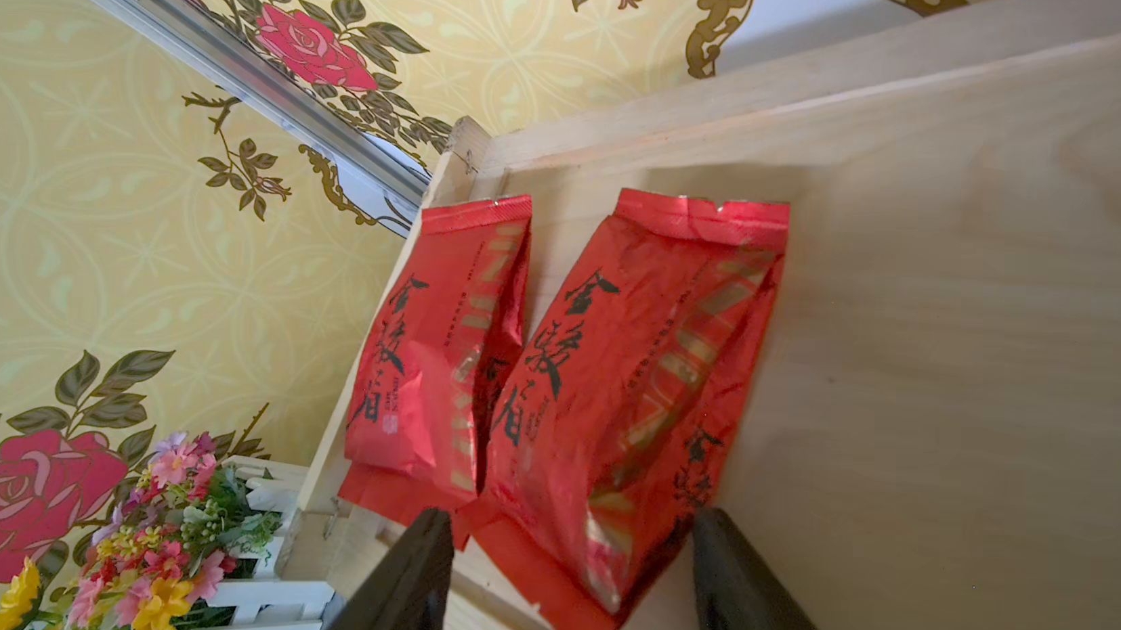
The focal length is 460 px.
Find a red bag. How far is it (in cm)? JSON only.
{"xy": [619, 407], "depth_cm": 10.0}
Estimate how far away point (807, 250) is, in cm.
11.7
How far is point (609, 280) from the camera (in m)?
0.120
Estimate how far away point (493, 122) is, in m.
0.477
